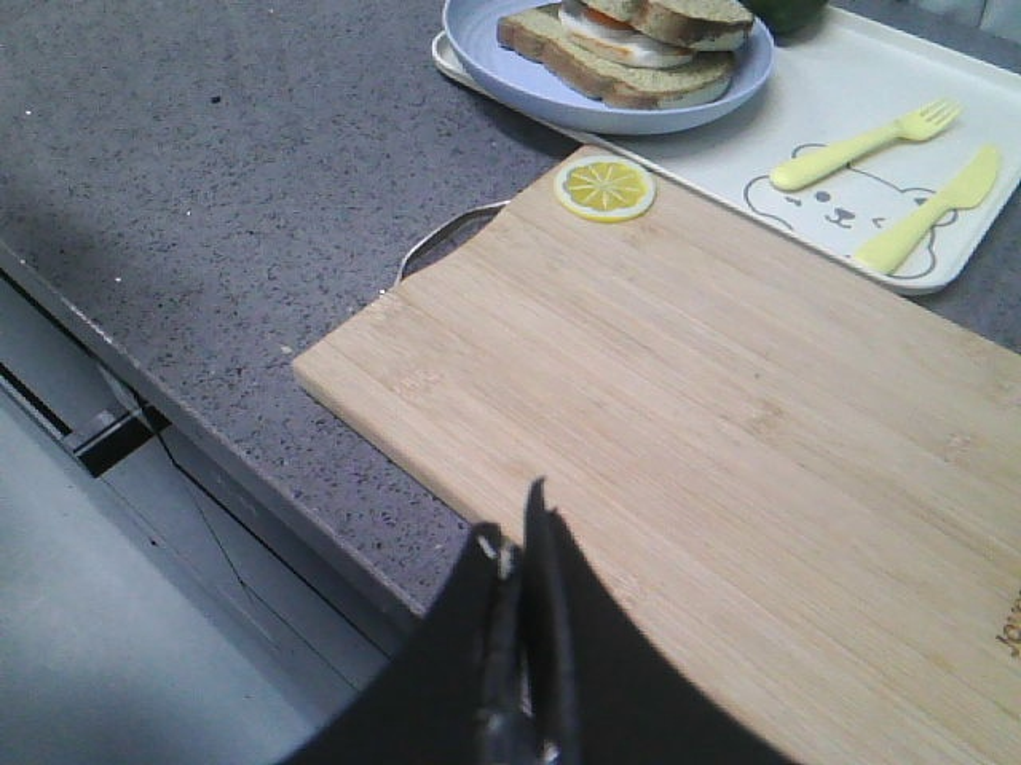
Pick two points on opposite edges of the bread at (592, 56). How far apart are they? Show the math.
True size ≈ 15.9 cm
Edges: (498, 30), (720, 93)
Apparent size = √((720 − 498)² + (93 − 30)²) = 231 px
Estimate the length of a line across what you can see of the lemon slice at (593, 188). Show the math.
True size ≈ 5.8 cm
Edges: (554, 188), (654, 188)
Apparent size = 654 − 554 = 100 px
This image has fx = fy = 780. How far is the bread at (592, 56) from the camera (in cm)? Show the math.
Distance = focal length × true size / apparent size = 780 × 15.9 / 231 = 53.7 cm
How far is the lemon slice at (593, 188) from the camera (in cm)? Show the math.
Distance = focal length × true size / apparent size = 780 × 5.8 / 100 = 45.2 cm
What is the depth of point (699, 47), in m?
0.495
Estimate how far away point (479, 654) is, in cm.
7.8
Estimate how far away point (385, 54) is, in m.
0.574
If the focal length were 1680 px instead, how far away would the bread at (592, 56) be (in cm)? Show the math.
Distance = focal length × true size / apparent size = 1680 × 15.9 / 231 = 115.6 cm
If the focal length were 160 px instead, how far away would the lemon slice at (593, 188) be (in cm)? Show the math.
Distance = focal length × true size / apparent size = 160 × 5.8 / 100 = 9.3 cm
